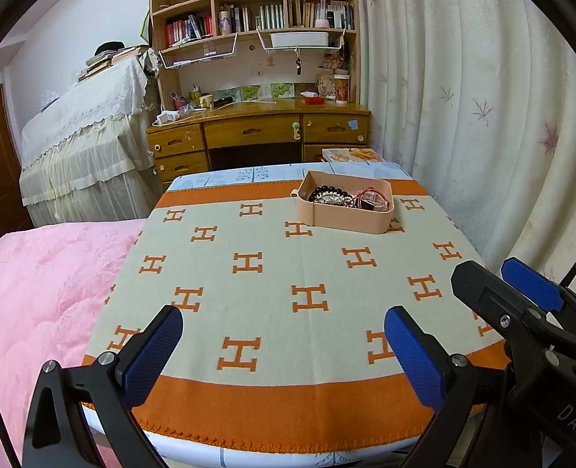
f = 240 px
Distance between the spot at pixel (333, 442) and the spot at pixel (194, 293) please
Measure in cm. 26.6 centimetres
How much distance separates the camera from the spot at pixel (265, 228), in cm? 42.8 centimetres
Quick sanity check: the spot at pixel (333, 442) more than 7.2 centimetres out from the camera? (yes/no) yes
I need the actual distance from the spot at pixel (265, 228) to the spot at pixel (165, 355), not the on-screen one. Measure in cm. 35.0 centimetres
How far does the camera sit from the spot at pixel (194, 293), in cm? 32.0 centimetres
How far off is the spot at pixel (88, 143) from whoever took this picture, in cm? 98.4 centimetres
